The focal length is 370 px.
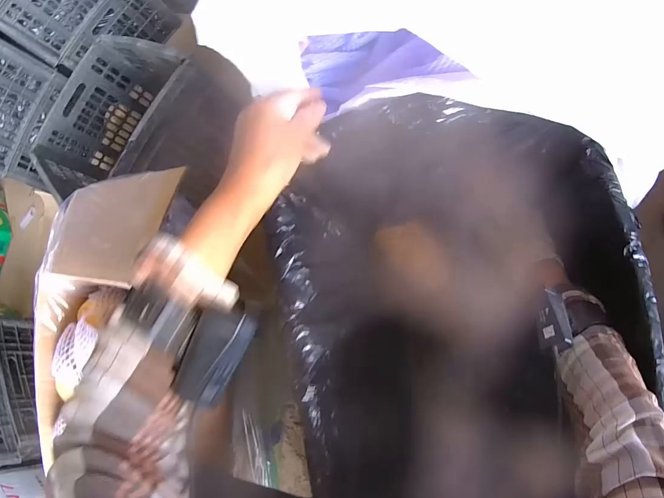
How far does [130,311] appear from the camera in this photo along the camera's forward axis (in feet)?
0.721

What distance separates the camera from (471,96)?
339 mm

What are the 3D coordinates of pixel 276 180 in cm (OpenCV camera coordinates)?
(-4.2, -5.3, 27.9)

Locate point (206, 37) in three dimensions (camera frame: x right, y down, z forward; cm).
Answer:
(-13.6, -22.4, 33.1)

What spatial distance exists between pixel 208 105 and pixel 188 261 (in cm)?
38.5

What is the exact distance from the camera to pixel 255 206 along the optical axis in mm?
272

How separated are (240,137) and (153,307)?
144mm

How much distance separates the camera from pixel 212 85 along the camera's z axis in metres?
0.524

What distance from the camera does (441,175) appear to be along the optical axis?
1.561ft

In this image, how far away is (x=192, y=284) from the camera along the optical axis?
0.242 m

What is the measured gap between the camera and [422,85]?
1.154 ft

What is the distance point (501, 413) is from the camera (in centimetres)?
50.4

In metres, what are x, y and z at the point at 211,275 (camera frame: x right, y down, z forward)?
(-0.084, 0.018, 0.250)

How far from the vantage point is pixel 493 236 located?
484mm

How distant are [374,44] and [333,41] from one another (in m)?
0.055
